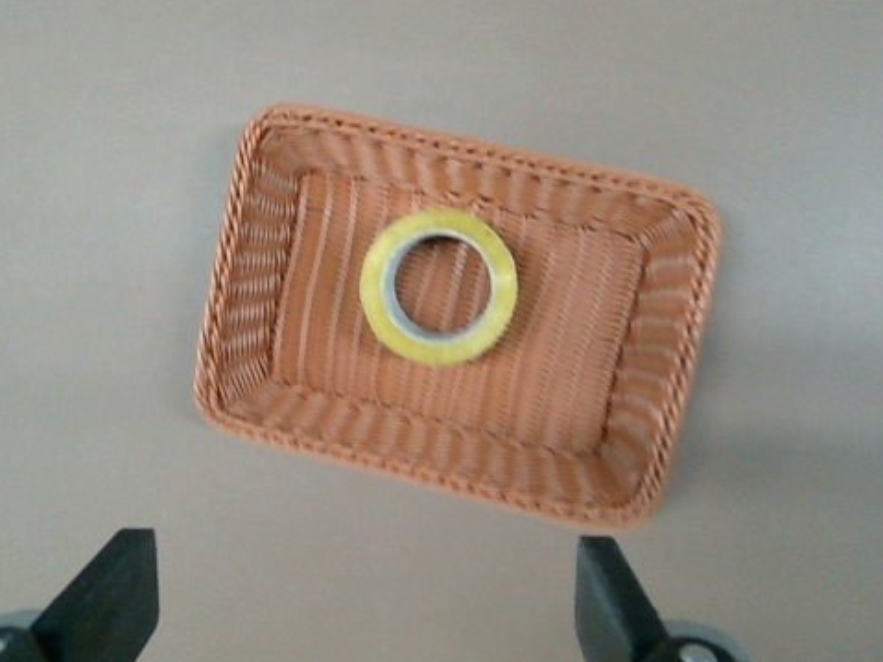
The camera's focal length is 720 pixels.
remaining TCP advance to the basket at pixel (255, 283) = 392 millimeters.
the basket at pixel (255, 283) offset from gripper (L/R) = Left: 112 millimeters.
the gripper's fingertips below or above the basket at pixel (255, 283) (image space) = Below.
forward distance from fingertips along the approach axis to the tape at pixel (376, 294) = 386 millimeters.
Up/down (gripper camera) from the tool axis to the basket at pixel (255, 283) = Up.
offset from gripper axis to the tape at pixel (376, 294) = Left: 18 millimeters; up: 37 millimeters.
